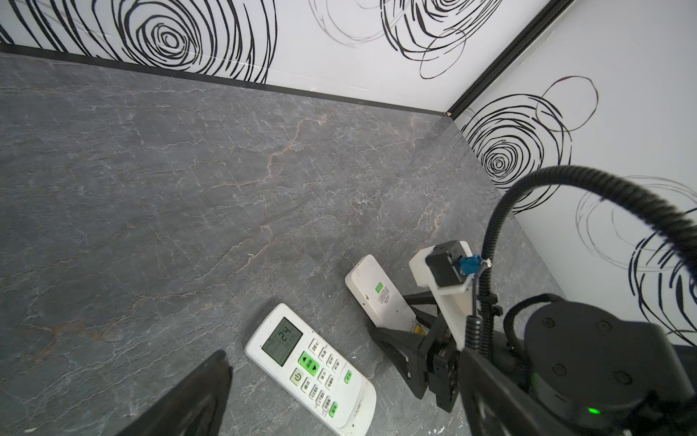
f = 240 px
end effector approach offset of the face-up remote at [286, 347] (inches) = 4.1
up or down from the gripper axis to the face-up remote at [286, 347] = down
